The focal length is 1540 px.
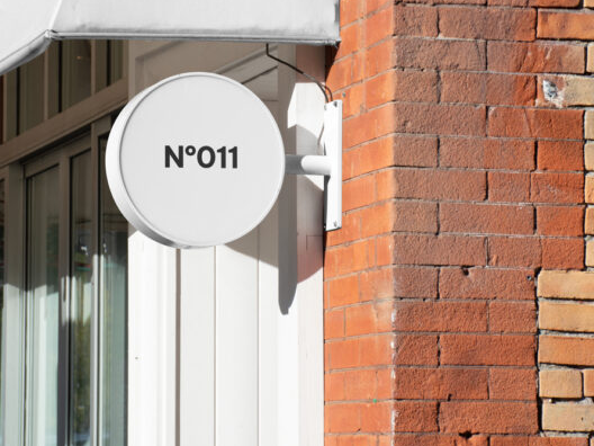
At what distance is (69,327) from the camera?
7.01 metres

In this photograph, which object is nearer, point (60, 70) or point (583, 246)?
point (583, 246)

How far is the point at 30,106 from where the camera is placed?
7.60 metres

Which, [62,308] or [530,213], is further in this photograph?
[62,308]

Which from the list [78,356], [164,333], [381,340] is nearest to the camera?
[381,340]

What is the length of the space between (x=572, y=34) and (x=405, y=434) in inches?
49.3

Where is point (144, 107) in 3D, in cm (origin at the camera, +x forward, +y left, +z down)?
(428, 42, -32)

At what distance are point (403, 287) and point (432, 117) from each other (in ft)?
1.60

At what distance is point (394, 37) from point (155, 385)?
1.64 metres

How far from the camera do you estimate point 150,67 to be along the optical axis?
5.65 meters

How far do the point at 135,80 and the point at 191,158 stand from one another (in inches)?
56.3

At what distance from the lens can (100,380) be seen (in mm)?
6589

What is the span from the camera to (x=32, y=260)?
7619 millimetres

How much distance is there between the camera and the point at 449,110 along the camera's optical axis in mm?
4364

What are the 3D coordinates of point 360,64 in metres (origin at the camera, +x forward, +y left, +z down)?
(4.48, -0.18, -0.46)

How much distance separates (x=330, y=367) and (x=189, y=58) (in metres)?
1.42

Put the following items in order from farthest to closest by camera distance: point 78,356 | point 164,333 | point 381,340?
point 78,356, point 164,333, point 381,340

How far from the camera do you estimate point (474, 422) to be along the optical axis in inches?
169

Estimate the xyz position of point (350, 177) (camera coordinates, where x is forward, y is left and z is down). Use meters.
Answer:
(4.53, -0.16, -0.13)

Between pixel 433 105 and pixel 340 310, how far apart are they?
67 centimetres

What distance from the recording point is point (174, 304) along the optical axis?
17.5ft

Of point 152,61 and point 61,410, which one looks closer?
point 152,61

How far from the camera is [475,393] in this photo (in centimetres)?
429
